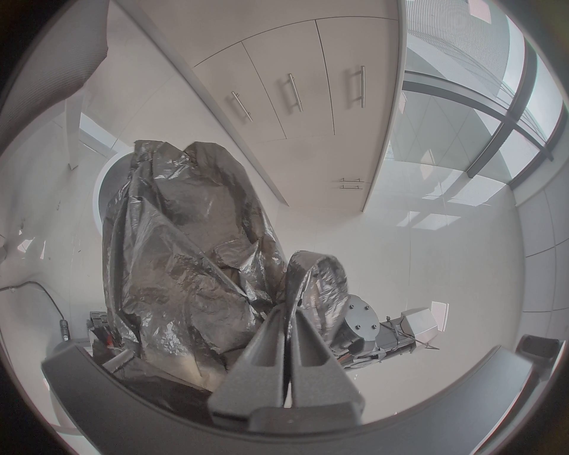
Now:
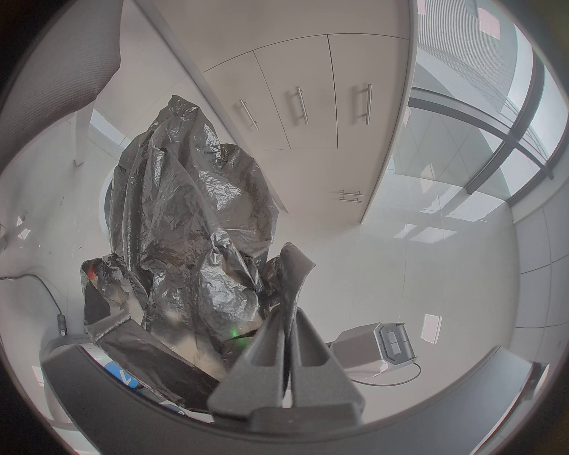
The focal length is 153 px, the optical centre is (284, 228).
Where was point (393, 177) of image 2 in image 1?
[392, 164]
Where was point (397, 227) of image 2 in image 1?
[399, 214]
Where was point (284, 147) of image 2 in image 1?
[279, 137]
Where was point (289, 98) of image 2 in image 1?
[282, 86]
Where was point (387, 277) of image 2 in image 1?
[392, 265]
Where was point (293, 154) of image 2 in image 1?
[290, 144]
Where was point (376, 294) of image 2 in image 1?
[382, 283]
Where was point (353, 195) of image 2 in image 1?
[354, 182]
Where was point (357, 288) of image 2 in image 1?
[362, 278]
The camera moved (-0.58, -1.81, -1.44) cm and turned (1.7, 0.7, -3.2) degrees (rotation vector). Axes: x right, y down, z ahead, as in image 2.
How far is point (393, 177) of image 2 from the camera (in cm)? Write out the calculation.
Match in image 1: (392, 164)
Lens distortion: too large to triangulate
Depth ≈ 130.5 cm
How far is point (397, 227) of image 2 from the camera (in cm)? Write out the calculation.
Match in image 1: (399, 214)
Lens distortion: too large to triangulate
Depth ≈ 112.6 cm
